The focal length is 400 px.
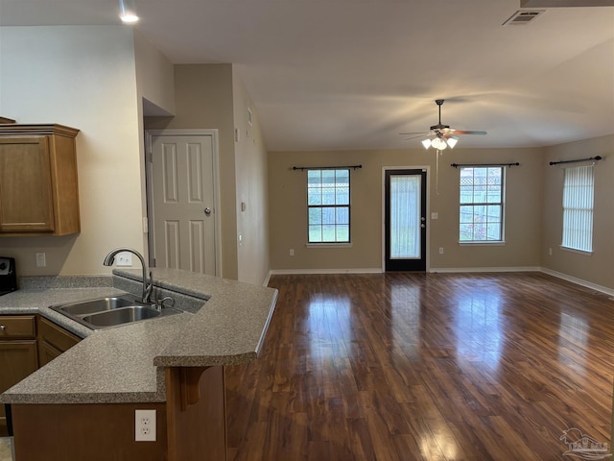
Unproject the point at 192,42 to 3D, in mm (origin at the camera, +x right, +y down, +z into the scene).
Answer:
(-915, -1497, 3172)

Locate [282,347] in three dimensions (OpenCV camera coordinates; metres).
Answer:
(-0.24, 1.16, 3.96)

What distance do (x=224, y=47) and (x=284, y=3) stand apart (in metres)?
0.90

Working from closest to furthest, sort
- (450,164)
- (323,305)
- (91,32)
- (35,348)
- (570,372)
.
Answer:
1. (35,348)
2. (91,32)
3. (570,372)
4. (323,305)
5. (450,164)

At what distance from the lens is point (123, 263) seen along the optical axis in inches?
112

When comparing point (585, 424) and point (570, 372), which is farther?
point (570, 372)

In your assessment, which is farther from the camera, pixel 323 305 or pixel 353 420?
pixel 323 305

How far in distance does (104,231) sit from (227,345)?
2.06 metres

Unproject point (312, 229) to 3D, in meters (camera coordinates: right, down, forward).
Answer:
(0.10, -0.03, 7.82)

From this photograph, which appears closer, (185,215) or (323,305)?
(185,215)

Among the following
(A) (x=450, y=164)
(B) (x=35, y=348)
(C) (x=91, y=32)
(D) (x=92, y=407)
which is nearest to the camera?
(D) (x=92, y=407)

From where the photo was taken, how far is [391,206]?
7.75 m

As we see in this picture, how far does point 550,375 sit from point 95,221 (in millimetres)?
3774

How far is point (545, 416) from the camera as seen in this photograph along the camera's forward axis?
267cm

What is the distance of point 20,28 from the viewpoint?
9.08 ft

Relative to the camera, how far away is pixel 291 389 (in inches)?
122

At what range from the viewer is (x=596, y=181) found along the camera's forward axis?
6.19 meters

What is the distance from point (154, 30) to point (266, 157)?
4438mm

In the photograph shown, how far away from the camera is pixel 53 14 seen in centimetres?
261

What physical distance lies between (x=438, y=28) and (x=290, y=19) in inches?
44.4

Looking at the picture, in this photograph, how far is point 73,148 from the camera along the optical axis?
2.78 meters

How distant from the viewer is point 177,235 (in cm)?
383

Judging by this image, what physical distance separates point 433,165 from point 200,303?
649 centimetres
